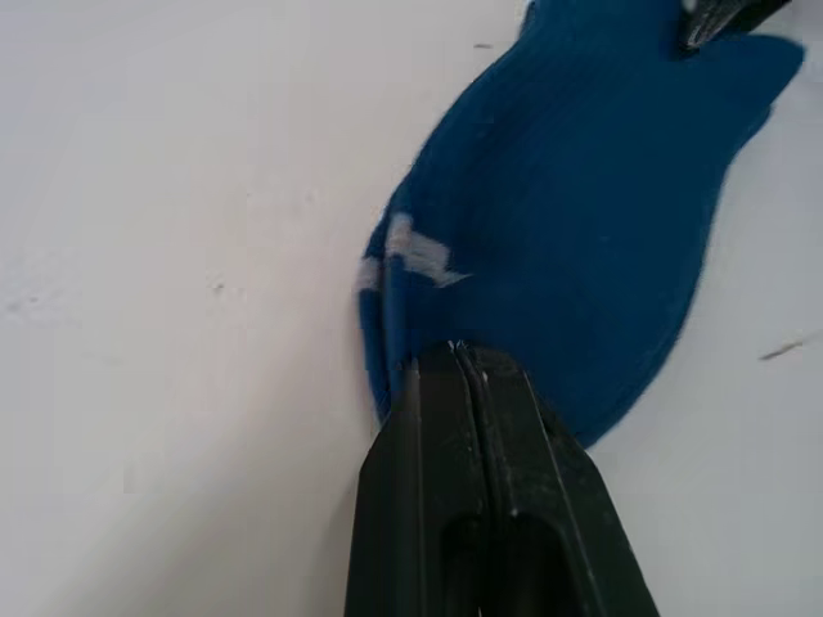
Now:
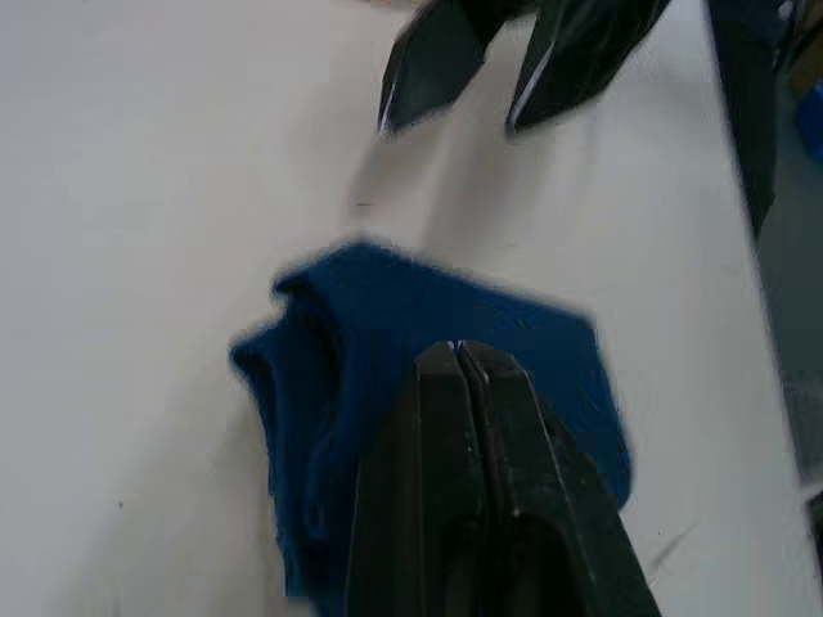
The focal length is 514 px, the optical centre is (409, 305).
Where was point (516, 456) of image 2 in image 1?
on the gripper
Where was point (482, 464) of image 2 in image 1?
on the gripper
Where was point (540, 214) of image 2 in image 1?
hidden
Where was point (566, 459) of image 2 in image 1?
on the gripper
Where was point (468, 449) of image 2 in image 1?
on the gripper
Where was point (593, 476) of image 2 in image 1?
on the gripper
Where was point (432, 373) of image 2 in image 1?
on the gripper
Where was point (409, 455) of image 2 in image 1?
on the gripper
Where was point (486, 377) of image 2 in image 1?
on the gripper
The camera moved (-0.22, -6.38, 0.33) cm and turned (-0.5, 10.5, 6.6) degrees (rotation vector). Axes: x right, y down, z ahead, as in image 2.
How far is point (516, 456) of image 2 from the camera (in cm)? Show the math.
Same point in image 1: it moves with the camera, so can't triangulate
Depth by eye ≈ 6.2 cm
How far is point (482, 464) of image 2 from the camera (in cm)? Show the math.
Same point in image 1: it moves with the camera, so can't triangulate
Depth by eye ≈ 6.3 cm
